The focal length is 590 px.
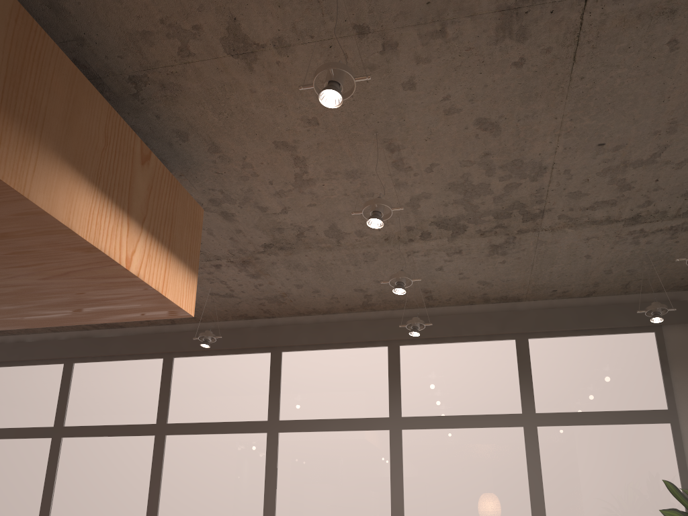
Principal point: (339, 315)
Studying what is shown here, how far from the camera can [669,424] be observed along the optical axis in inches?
168

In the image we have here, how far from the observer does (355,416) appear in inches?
189

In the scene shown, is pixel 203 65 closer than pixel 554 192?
Yes

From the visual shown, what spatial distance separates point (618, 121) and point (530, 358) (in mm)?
2344

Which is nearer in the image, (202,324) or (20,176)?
(20,176)

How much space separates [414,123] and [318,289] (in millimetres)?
2091

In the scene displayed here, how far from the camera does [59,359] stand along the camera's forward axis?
559 centimetres

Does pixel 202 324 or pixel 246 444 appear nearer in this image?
pixel 246 444

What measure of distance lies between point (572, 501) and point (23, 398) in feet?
15.9

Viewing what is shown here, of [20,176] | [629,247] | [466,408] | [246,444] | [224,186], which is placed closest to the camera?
[20,176]

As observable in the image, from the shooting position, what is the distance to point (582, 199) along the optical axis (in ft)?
10.8

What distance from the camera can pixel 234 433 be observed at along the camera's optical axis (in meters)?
4.97

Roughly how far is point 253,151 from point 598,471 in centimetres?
329

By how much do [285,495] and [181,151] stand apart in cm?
291

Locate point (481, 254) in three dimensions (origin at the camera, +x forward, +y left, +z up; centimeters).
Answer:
(397, -95, 41)

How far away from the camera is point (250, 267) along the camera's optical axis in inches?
165

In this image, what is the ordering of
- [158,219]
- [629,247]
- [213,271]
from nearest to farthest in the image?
[158,219] → [629,247] → [213,271]

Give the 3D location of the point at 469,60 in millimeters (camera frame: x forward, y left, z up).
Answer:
(2291, -502, 987)

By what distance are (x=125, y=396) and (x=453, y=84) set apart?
4.10 meters

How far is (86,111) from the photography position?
2.10 m

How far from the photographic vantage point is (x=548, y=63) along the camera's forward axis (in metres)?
2.30

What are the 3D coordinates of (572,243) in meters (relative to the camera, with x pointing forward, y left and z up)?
(3.79, -1.49, 0.46)

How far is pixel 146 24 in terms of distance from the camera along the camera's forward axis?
2.14 metres
